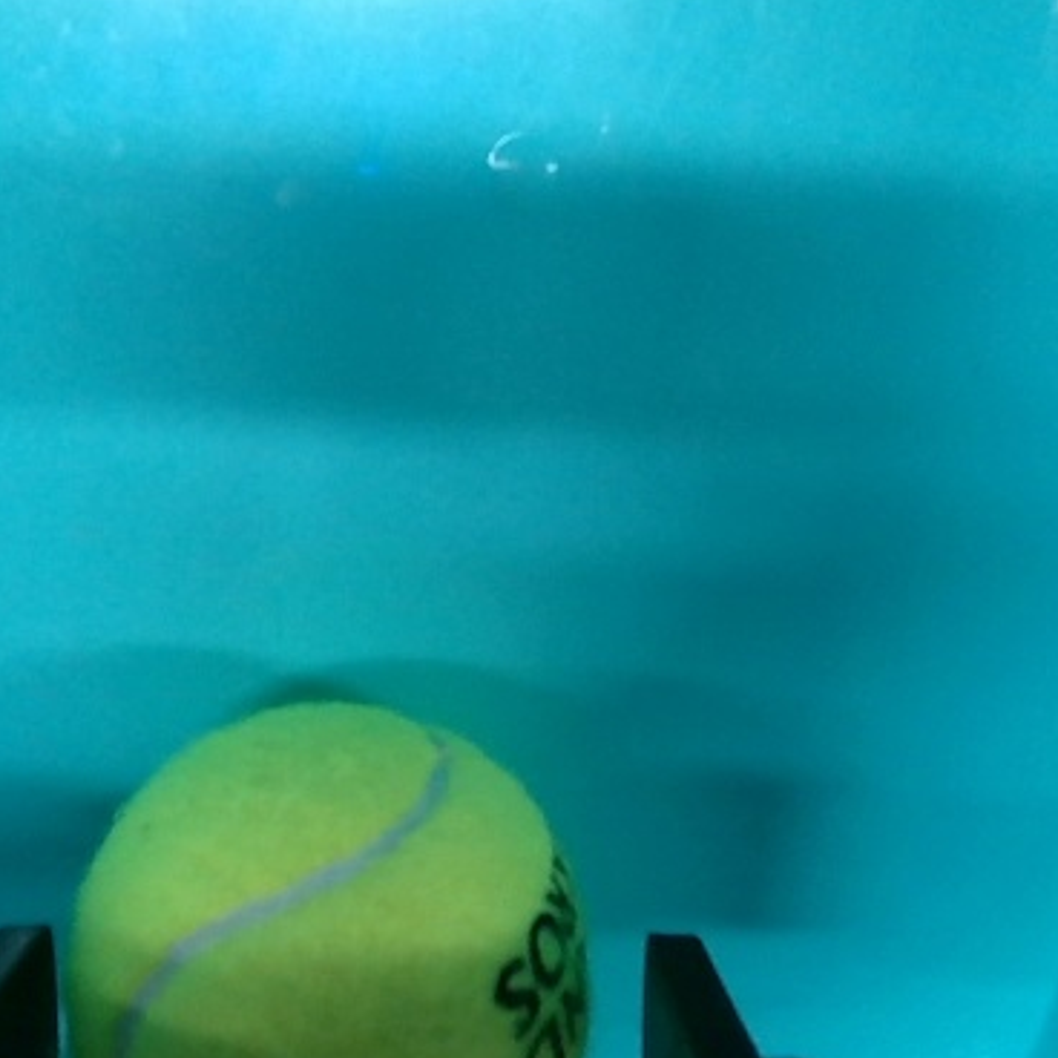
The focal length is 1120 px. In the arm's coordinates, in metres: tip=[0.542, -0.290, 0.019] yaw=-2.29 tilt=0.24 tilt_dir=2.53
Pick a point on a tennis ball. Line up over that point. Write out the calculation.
Tennis ball: pixel (332, 1001)
Spot straight below the gripper: (359, 970)
Gap right in the picture ≈ -0.001 m
Gap up in the picture ≈ 0.021 m (measured parallel to the ground, though from here the point appears below the landing spot)
Picture right, in the arm's axes = (cos(yaw), sin(yaw)) = (cos(-2.29), sin(-2.29)) = (-0.659, -0.752)
Picture up, in the arm's axes = (-sin(yaw), cos(yaw)) = (0.752, -0.659)
Move = gap right × picture right + gap up × picture up = -0.001 × (-0.659, -0.752) + 0.021 × (0.752, -0.659) = (0.016, -0.013) m
New position = tip + move = (0.542, -0.290) + (0.016, -0.013) = (0.558, -0.303) m
Length of the move = √(0.016² + (-0.013)²) = 0.021 m
Lined up before the move (within 0.02 m)? 0.021 ≥ 0.02, so no
